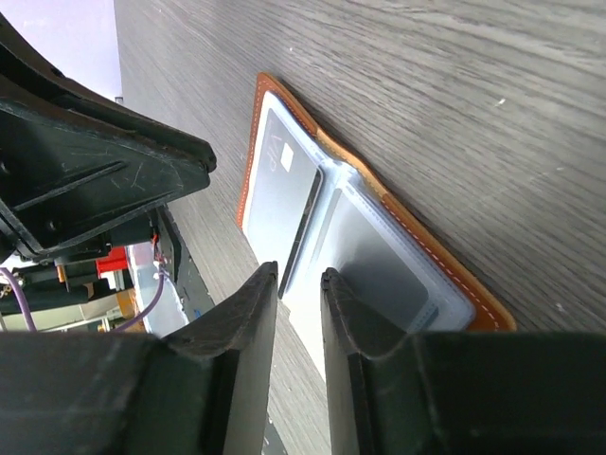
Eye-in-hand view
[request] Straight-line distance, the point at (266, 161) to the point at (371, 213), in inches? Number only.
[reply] 3.0
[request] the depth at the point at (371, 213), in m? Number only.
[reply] 0.128
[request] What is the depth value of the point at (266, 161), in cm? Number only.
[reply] 18.5
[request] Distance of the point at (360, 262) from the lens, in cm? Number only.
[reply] 13.8
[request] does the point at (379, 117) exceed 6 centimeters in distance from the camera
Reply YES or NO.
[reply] YES
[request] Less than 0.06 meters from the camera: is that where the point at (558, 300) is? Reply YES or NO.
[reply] NO
